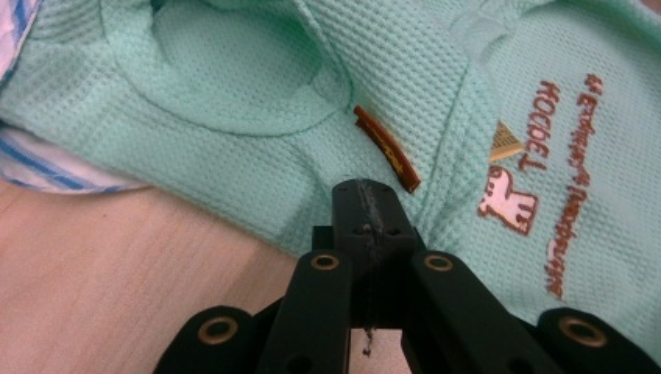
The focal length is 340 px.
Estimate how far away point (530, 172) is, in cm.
12.7
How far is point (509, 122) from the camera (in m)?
0.13
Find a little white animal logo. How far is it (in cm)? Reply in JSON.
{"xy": [509, 204], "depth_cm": 12.4}
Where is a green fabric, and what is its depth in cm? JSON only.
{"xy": [198, 94], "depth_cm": 12.1}
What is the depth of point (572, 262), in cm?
12.1
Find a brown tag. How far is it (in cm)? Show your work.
Pixel: (374, 130)
Edges: (356, 106), (416, 186)
Size in the image = √((416 − 356)² + (186 − 106)²) = 100 px
Physical size ≈ 3.0 cm
Distance = focal length × physical size / size in the image = 340 × 3.0 / 100 = 10.2 cm
